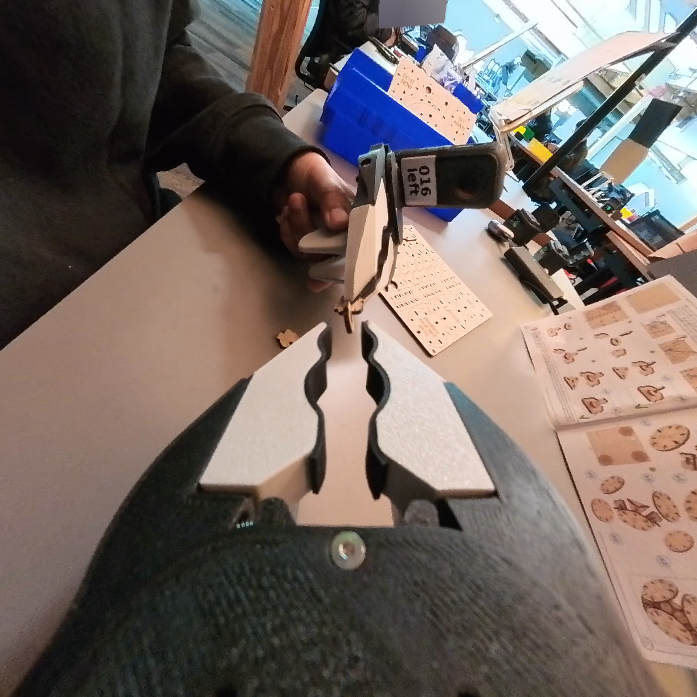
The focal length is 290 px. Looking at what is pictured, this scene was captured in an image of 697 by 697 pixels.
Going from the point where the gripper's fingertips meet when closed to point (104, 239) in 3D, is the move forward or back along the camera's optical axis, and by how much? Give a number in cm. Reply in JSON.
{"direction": "forward", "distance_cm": 4.6}

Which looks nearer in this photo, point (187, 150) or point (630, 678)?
point (630, 678)

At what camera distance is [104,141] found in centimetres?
19.3

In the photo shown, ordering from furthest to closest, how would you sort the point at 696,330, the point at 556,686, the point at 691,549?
the point at 696,330
the point at 691,549
the point at 556,686

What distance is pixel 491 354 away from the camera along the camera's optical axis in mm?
359

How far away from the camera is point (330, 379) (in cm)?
22.2

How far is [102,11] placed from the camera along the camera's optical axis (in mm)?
154

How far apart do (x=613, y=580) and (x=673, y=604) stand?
3.3cm

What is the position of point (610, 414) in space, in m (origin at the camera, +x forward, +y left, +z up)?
(0.308, -0.275, -0.069)

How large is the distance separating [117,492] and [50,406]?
5.2cm

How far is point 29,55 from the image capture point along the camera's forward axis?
0.448 feet

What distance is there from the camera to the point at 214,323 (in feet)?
0.659

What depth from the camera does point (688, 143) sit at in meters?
4.984

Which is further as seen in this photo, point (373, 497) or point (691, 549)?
point (691, 549)

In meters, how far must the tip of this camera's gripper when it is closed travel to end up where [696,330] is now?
0.393

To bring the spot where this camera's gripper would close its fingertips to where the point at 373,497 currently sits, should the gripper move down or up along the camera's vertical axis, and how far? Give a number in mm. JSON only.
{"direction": "down", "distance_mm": 109}

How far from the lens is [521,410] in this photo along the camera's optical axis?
1.058 feet

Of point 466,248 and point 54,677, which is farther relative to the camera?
point 466,248

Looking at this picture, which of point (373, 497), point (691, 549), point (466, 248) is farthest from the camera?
point (466, 248)

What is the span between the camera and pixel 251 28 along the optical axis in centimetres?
316.4

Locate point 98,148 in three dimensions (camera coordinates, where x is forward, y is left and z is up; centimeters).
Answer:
(19.0, 16.2, 13.0)

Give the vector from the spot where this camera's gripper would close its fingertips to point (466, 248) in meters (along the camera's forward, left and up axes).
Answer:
(0.374, -0.213, 0.165)

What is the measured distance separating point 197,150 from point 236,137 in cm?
3.7

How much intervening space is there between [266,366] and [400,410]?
4.8cm

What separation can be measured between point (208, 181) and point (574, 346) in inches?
18.31

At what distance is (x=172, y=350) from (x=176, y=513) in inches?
5.62

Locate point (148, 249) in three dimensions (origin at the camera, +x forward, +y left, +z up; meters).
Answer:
(0.208, 0.143, 0.071)
